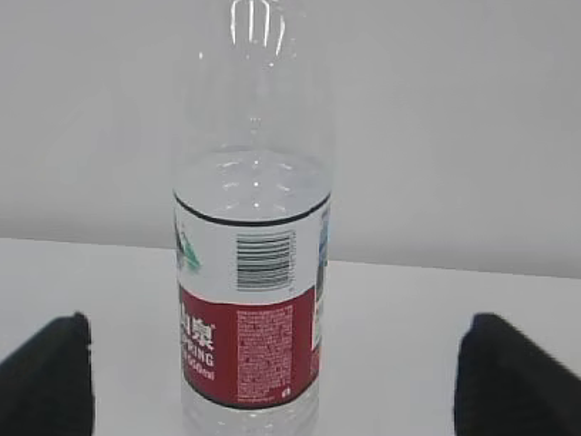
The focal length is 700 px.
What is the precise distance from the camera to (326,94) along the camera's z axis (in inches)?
16.94

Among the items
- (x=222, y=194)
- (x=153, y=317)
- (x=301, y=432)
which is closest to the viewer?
(x=222, y=194)

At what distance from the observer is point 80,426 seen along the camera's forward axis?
0.367 ft

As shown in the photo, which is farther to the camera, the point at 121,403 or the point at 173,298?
the point at 173,298

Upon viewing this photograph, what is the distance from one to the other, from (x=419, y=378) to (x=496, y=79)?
18.3cm

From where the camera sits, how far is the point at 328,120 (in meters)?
0.436

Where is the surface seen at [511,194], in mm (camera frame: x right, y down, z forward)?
(144, -15, 458)

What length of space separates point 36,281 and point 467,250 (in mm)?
283

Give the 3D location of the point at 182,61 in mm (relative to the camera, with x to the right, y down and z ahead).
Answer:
(-66, -96, 428)

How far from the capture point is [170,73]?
432mm

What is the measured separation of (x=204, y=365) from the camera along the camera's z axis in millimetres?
290

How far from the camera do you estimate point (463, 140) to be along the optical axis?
44.1 cm

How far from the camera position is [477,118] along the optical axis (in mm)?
433

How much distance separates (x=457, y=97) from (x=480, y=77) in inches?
0.69

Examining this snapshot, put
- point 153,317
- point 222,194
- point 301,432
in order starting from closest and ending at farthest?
point 222,194
point 301,432
point 153,317

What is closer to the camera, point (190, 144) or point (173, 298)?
point (190, 144)

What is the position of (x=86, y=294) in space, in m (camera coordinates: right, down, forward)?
(-0.123, 0.046, 0.422)

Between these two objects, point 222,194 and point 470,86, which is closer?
point 222,194

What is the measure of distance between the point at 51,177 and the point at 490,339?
420mm

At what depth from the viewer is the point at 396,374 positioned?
370 millimetres

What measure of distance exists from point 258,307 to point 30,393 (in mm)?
180

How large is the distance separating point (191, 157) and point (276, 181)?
0.033 meters

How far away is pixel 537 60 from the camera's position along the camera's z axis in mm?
412
